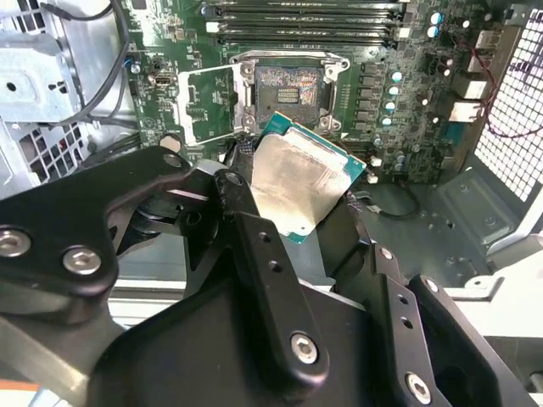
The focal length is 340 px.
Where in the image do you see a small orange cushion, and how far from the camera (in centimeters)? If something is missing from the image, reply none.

none

Can the camera see the cpu cover right now? Return a boolean.

true

